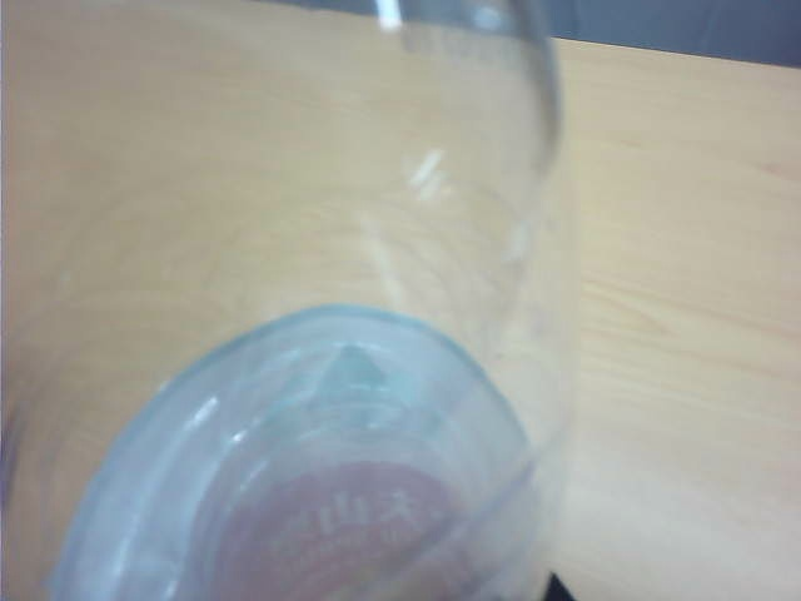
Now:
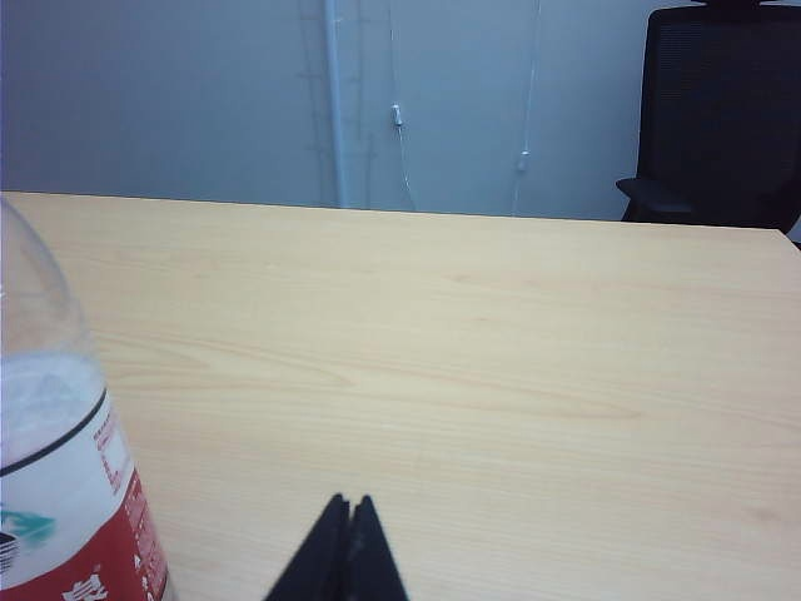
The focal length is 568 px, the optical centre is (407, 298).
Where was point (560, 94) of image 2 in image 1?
out of view
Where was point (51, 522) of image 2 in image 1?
out of view
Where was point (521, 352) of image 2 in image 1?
out of view
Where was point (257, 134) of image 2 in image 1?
out of view
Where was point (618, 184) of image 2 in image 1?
out of view
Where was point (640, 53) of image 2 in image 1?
out of view
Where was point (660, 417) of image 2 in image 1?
out of view
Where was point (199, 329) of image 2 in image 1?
[433, 223]
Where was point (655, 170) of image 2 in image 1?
out of view
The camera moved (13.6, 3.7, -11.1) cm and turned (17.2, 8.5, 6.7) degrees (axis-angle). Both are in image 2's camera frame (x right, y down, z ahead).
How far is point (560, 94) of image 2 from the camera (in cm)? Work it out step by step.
In image 1: out of view, so can't triangulate
Depth by eye ≈ 169.6 cm
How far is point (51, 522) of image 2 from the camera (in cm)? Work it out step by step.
In image 1: out of view, so can't triangulate
Depth by eye ≈ 16.4 cm
